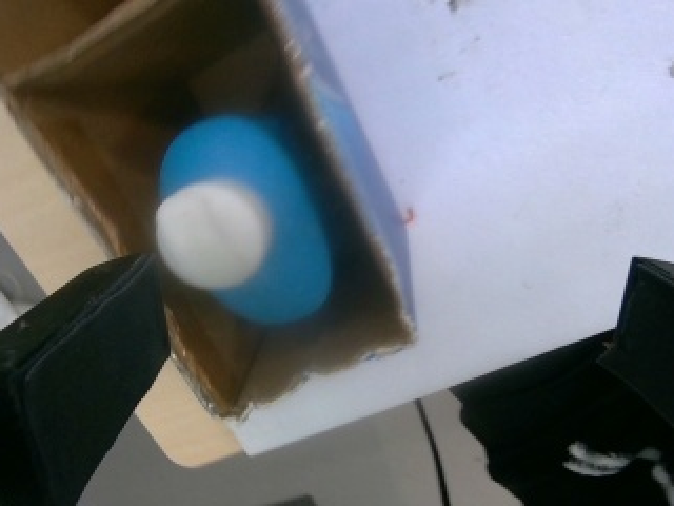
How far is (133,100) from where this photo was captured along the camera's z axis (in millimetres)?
231

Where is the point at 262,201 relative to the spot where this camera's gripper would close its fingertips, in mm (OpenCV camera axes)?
(-35, -24, 34)

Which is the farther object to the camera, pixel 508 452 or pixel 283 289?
pixel 508 452

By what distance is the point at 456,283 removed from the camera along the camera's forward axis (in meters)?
0.340

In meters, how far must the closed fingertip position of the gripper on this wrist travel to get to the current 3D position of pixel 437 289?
0.239

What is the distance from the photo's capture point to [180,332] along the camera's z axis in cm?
19.2

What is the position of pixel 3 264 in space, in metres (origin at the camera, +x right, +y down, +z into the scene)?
(-0.814, 0.028, 1.119)

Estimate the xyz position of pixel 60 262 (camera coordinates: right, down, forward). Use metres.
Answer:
(-0.230, 0.008, 0.382)

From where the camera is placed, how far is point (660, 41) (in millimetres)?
276

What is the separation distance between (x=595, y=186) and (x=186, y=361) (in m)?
0.281

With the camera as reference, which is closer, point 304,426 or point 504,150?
point 504,150

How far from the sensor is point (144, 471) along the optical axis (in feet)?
4.306

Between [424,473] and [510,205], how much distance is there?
43.81 inches

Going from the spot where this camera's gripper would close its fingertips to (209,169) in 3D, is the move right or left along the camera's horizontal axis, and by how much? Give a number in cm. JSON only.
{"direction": "left", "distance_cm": 5.3}

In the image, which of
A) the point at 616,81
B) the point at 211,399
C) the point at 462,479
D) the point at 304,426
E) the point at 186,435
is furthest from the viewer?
the point at 462,479

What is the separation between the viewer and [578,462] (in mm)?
467

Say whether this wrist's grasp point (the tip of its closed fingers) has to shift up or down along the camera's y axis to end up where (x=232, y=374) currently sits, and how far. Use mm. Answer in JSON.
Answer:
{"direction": "down", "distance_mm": 49}

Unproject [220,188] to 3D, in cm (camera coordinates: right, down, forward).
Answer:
(-3.5, -1.9, 13.8)

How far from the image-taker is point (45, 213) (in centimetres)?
36.7

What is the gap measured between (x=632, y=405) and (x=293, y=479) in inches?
41.32

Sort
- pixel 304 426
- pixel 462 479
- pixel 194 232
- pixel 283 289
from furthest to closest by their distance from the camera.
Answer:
pixel 462 479 → pixel 304 426 → pixel 283 289 → pixel 194 232

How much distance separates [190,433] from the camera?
420mm

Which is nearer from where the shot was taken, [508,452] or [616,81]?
[616,81]

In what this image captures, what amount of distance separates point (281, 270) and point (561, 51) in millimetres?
240

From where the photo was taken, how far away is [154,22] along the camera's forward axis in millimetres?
166

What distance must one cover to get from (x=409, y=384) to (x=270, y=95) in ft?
0.804

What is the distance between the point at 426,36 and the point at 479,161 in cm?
8.7
